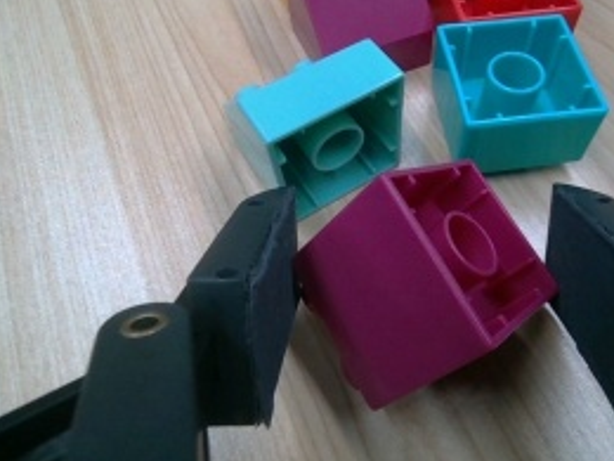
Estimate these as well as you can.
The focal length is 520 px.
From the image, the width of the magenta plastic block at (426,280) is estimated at 35 mm.
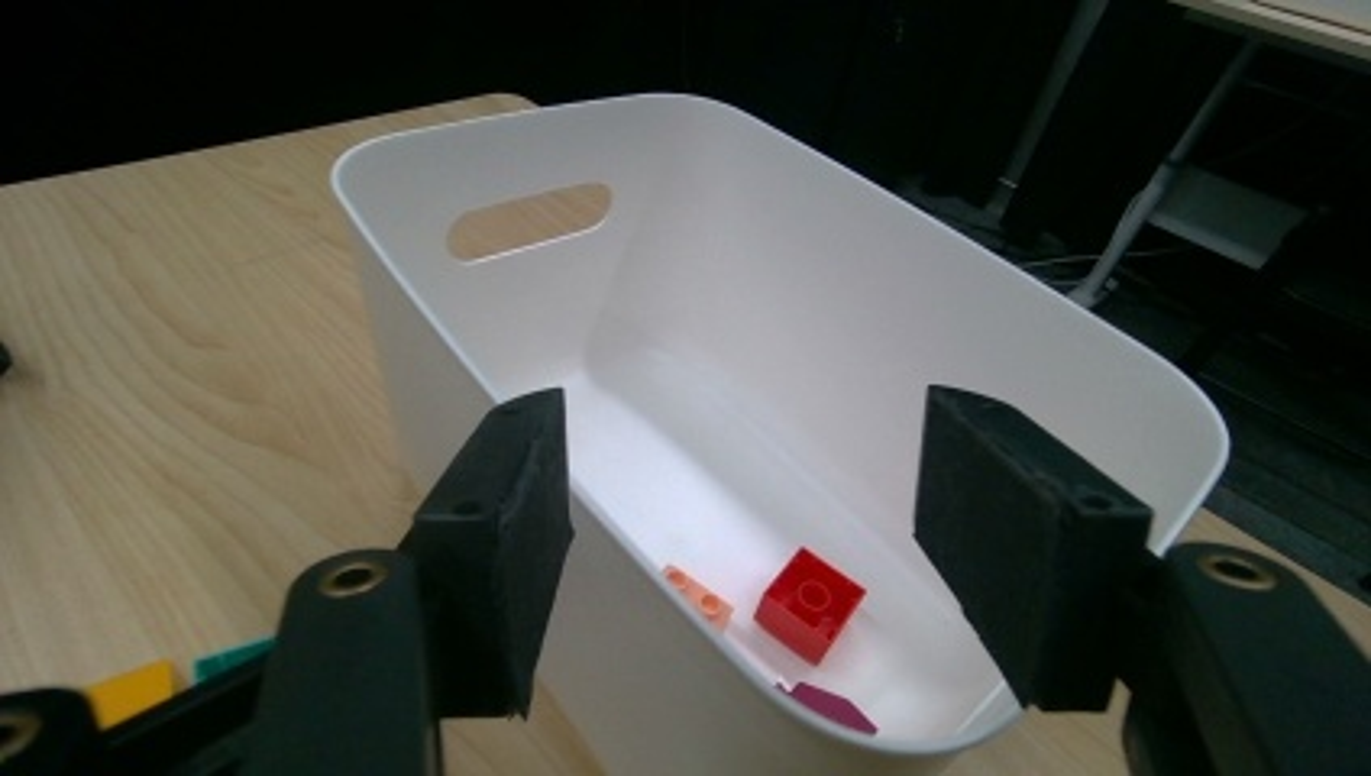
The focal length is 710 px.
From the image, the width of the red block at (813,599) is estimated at 33 mm.
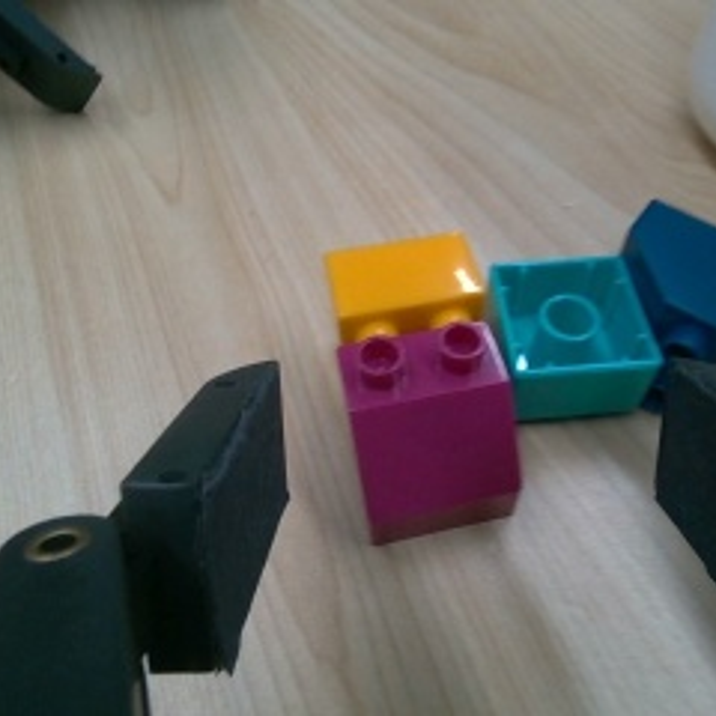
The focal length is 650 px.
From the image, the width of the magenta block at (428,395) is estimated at 30 mm.
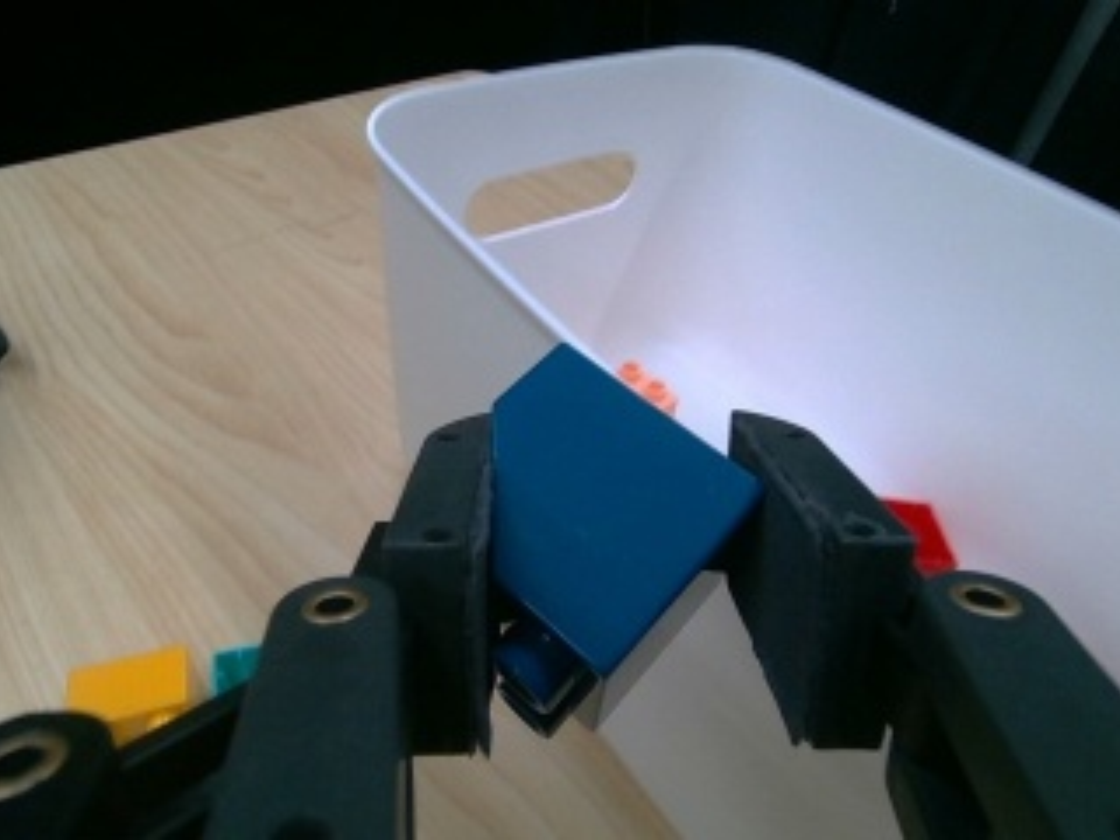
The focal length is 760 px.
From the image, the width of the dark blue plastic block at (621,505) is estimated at 31 mm.
